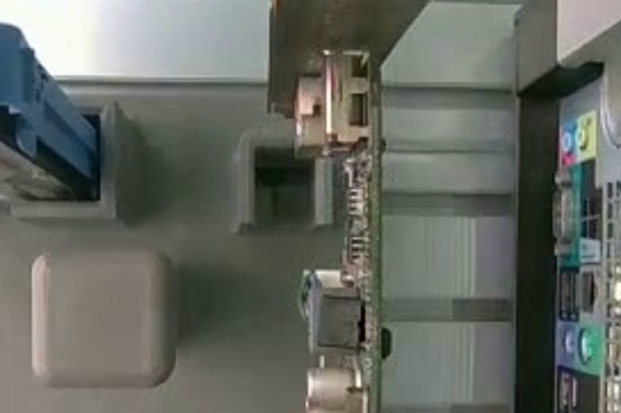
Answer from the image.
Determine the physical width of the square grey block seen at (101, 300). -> Roughly 29 mm.
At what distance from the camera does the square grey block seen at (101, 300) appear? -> Roughly 187 mm.
